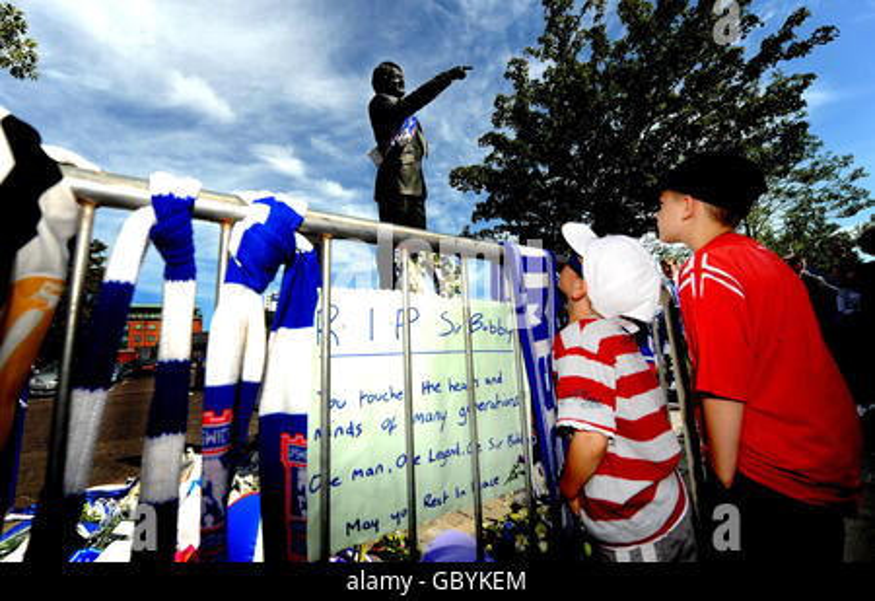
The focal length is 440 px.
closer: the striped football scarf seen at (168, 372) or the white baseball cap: the striped football scarf
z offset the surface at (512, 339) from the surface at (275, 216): 46.1cm
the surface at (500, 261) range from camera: 135.1cm
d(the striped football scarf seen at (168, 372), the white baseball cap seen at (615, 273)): 94.7cm
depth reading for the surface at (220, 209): 90.4cm
